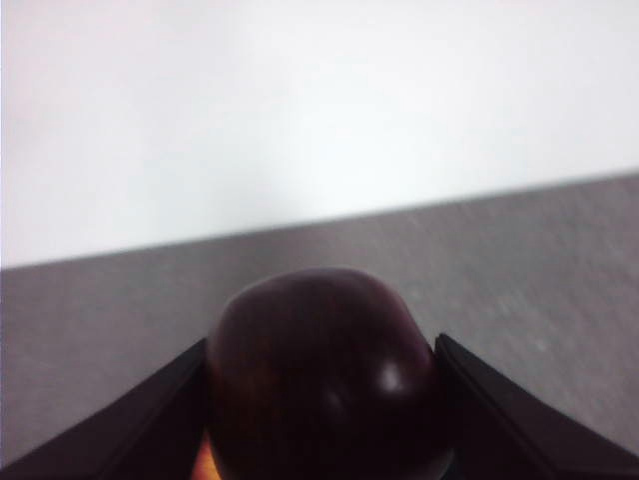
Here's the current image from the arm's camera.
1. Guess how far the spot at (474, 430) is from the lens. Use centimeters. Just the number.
9.6
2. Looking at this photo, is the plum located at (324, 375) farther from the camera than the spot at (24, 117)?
No.
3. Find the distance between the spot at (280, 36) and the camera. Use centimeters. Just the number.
49.3
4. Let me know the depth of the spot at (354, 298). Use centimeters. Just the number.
10.2
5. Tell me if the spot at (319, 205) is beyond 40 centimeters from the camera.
Yes.
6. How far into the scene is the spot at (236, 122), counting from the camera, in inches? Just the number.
21.9
